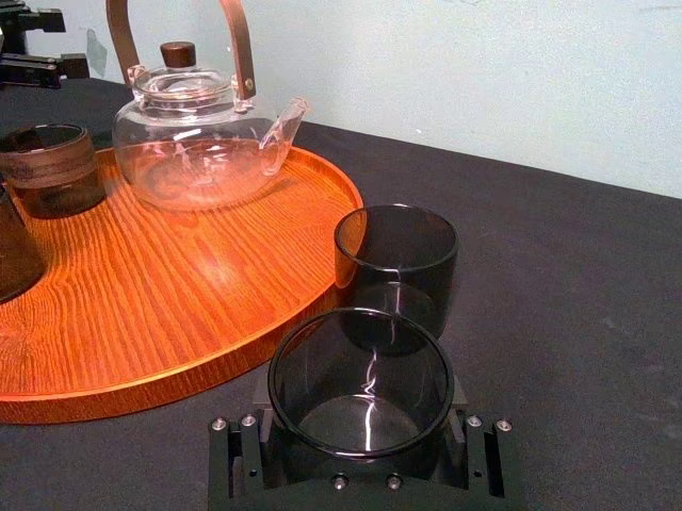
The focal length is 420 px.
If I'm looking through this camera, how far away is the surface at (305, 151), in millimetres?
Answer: Maybe 418 millimetres.
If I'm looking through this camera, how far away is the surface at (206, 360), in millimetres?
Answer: Maybe 203 millimetres.
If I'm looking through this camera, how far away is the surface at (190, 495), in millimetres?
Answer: Maybe 169 millimetres.
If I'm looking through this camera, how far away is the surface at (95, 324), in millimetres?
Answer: Maybe 247 millimetres.
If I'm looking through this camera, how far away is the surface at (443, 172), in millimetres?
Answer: Maybe 415 millimetres.
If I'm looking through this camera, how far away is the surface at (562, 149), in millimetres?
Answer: Maybe 413 millimetres.
